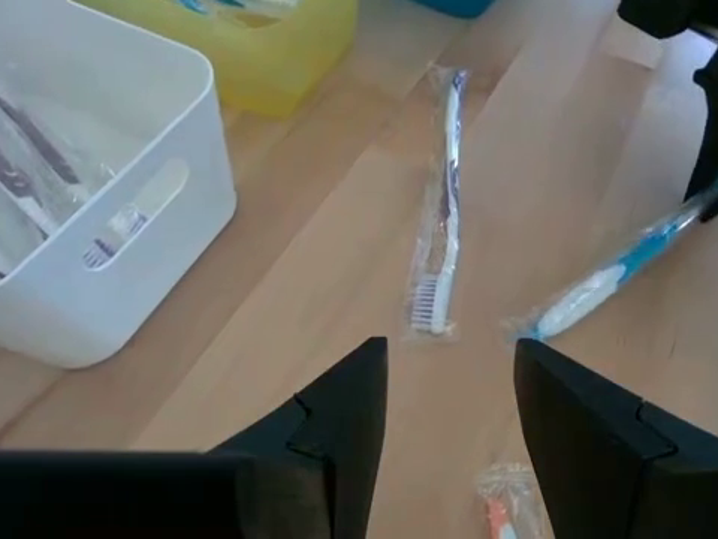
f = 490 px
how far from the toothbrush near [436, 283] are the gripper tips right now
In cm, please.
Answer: Approximately 13.6 cm.
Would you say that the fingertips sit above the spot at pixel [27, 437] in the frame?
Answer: Yes.
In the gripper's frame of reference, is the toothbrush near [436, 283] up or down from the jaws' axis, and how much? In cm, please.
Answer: 3.3 cm down.
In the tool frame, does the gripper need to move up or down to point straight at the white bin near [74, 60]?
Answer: Up.
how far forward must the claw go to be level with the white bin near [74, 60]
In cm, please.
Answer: Approximately 16.9 cm.
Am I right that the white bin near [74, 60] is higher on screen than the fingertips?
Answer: Yes.
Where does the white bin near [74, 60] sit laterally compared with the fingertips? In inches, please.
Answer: 7.1 in to the left.
